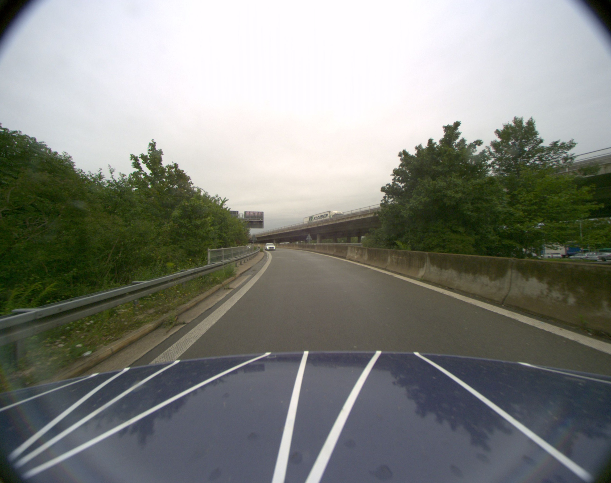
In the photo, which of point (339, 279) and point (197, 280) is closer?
point (197, 280)

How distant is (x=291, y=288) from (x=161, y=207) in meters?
12.3

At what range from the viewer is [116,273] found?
23.9ft

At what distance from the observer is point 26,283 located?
4707mm

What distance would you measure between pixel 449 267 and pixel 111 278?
10.7 meters

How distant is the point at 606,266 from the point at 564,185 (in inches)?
1317

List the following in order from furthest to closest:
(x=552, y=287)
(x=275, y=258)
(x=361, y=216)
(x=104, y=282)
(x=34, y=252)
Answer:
(x=361, y=216) → (x=275, y=258) → (x=104, y=282) → (x=34, y=252) → (x=552, y=287)

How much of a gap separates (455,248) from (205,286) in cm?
1018

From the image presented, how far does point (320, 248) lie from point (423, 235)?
17981mm

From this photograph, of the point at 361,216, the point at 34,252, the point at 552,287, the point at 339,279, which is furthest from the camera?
the point at 361,216

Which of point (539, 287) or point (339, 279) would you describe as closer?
point (539, 287)

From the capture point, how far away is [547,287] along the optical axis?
381 cm

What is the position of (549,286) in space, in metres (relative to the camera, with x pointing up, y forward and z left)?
(-0.75, 3.81, -4.32)

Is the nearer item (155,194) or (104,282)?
(104,282)

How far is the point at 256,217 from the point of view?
54.7 meters

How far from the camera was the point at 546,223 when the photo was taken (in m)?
11.3

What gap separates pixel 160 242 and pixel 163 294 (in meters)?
5.94

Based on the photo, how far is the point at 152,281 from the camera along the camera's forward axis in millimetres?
6900

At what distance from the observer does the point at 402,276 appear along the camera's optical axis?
8.86 m

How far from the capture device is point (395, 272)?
963cm

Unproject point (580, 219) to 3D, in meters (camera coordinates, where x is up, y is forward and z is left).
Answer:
(1.11, 10.00, -12.76)

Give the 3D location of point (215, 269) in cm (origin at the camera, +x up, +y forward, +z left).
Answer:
(-101, 858, 364)

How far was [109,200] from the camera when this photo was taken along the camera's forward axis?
10363 millimetres
